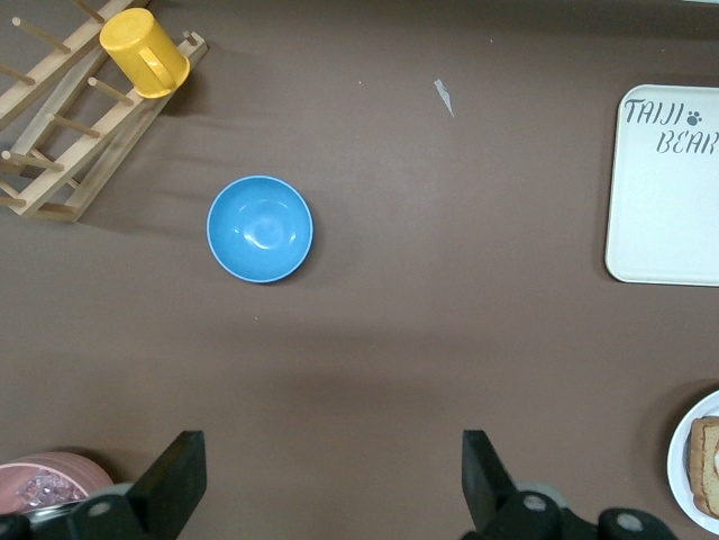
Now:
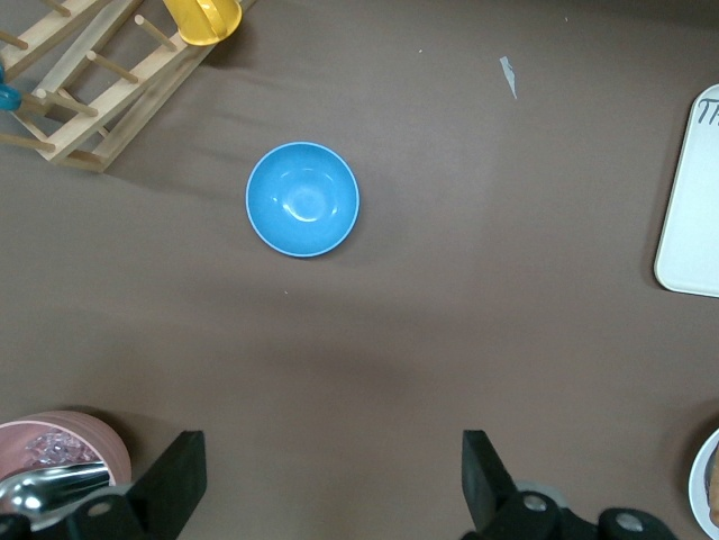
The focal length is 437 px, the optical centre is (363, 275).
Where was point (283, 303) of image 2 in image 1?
[254, 328]
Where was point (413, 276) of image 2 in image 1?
[375, 291]
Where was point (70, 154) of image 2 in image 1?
[41, 207]
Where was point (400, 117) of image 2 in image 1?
[347, 144]
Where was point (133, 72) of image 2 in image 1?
[94, 128]
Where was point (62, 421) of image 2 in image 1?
[51, 462]
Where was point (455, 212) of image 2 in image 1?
[408, 226]
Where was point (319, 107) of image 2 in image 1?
[271, 142]
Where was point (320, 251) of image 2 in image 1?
[282, 275]
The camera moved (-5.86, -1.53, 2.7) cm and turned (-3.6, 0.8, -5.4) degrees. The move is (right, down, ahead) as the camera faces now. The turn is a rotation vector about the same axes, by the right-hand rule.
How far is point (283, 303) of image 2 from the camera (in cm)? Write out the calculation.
In image 1: (254, 328)
Lens distortion: small
With the camera's turn undone = (254, 328) rotated by (3.6, -0.8, 5.4) degrees = (245, 290)
Parallax in x = 245 - 283 = -38 px
Pixels from centre = 245 - 363 = -118 px
Depth = (focal length * move right - pixels from centre * move ahead) / parallax = (437 * (-5.86) - (-118) * 2.7) / (-38) = (-2560.82 - (-318.6)) / (-38) = -2242.22 / (-38) = 59.0 cm
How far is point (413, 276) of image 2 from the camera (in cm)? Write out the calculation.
In image 1: (375, 291)
Lens distortion: small
With the camera's turn undone = (375, 291) rotated by (3.6, -0.8, 5.4) degrees = (369, 264)
Parallax in x = 369 - 413 = -44 px
Pixels from centre = 369 - 363 = 6 px
Depth = (focal length * move right - pixels from centre * move ahead) / parallax = (437 * (-5.86) - 6 * 2.7) / (-44) = (-2560.82 - 16.2) / (-44) = -2577.02 / (-44) = 58.6 cm
